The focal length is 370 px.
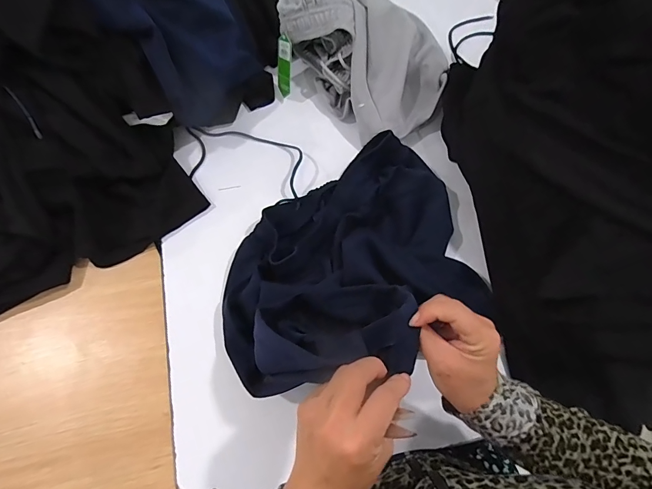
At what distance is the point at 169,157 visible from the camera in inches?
21.66

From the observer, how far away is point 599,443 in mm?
312

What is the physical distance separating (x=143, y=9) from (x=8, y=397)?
52.4cm

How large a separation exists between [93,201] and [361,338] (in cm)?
40.4

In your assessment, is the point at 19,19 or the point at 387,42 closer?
the point at 19,19

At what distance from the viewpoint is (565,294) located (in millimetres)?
419

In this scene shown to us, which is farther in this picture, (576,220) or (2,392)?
(2,392)

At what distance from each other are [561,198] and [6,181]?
64.8 cm

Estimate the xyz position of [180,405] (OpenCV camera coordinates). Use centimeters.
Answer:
(-17.9, 19.9, 45.5)

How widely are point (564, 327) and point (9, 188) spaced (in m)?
0.67

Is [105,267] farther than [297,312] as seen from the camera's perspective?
Yes

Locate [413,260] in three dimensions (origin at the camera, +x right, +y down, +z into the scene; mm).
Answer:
(117, 21, 493)

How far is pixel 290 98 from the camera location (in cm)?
63.2

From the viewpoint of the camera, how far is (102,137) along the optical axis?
1.602 ft

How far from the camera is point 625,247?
0.39 metres

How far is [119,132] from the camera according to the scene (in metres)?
0.50

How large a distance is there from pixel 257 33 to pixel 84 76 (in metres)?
0.30

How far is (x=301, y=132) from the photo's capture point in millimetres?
607

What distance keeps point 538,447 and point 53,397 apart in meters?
0.54

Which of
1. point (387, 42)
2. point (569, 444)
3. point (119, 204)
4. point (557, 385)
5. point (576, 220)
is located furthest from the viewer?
point (387, 42)

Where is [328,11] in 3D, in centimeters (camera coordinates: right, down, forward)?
(0.3, -34.9, 55.3)

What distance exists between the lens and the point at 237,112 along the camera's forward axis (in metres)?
0.61

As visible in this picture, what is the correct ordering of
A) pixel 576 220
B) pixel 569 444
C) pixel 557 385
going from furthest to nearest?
pixel 557 385 → pixel 576 220 → pixel 569 444
